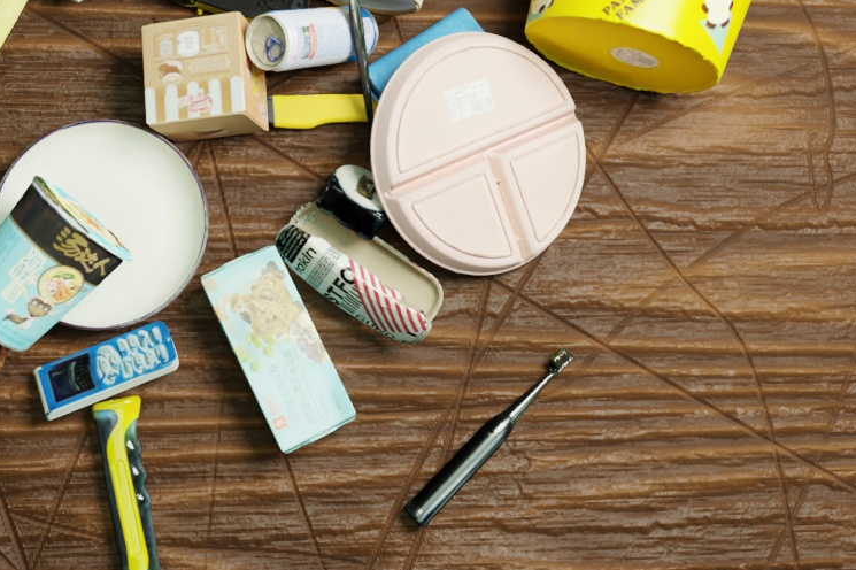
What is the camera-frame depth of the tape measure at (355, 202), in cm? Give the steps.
Edges: (328, 177), (387, 219)
Actual span across the view: about 6.7 cm
Span in pixels = sqrt((387 - 328)^2 + (219 - 177)^2) = 72 px
Focal length: about 1050 px
Distance = focal length * actual span / span in pixels = 1050 * 6.7 / 72 = 97.7 cm
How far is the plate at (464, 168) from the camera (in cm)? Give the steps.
Edges: (480, 30), (480, 275)
Actual span across the view: about 22.8 cm
Span in pixels = 275 - 30 = 245 px
Distance = focal length * actual span / span in pixels = 1050 * 22.8 / 245 = 97.7 cm
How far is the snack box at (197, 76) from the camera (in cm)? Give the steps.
Edges: (207, 15), (206, 139)
Actual span across the view: about 11.4 cm
Span in pixels = sqrt((207 - 206)^2 + (139 - 15)^2) = 124 px
Distance = focal length * actual span / span in pixels = 1050 * 11.4 / 124 = 96.5 cm
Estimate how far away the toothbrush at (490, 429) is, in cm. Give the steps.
Edges: (570, 352), (412, 519)
Actual span across the view: about 21.2 cm
Span in pixels = sqrt((570 - 412)^2 + (519 - 352)^2) = 230 px
Distance = focal length * actual span / span in pixels = 1050 * 21.2 / 230 = 96.8 cm
